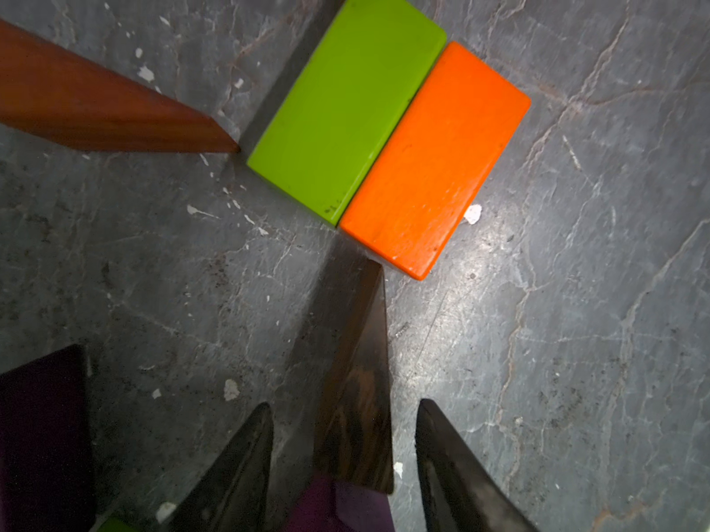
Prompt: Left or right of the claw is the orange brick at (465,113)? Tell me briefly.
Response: Right, as far as I can tell.

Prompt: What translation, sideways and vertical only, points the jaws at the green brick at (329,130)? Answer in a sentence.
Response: Shift 0.2in left and 3.1in up.

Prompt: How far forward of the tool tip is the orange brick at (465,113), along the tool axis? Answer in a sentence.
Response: It's 1.1in.

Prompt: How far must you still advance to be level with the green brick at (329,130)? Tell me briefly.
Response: About 0.9in, forward only.

